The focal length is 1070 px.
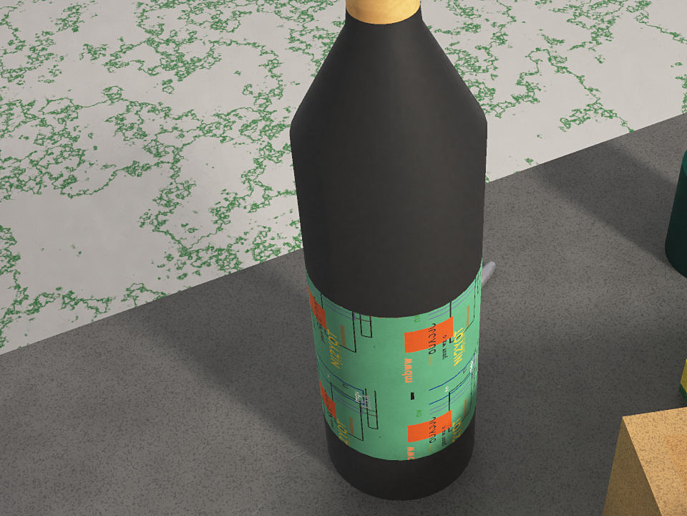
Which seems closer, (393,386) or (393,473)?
(393,386)

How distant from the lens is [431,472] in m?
0.592

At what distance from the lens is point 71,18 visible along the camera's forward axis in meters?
2.444

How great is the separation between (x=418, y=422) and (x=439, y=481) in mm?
63

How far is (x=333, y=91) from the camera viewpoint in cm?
44.1

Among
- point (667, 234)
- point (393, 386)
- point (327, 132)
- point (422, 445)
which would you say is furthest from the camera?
point (667, 234)

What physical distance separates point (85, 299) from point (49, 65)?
0.734 meters

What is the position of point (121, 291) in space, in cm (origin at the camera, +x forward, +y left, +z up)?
(181.2, 37.7, -5.7)

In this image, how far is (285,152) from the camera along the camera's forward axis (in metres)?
2.051

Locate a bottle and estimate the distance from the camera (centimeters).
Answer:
(393, 250), 46.7 centimeters

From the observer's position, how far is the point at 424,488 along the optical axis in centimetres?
60.1

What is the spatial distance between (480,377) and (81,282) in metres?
1.285

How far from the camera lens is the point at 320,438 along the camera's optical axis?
2.102 ft

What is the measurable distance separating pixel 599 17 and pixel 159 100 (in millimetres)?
962

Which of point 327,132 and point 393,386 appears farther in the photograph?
point 393,386

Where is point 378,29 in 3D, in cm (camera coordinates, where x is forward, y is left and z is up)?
(42.1, -1.4, 9.0)

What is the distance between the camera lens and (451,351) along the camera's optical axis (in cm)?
52.9

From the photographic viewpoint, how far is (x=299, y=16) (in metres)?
2.390
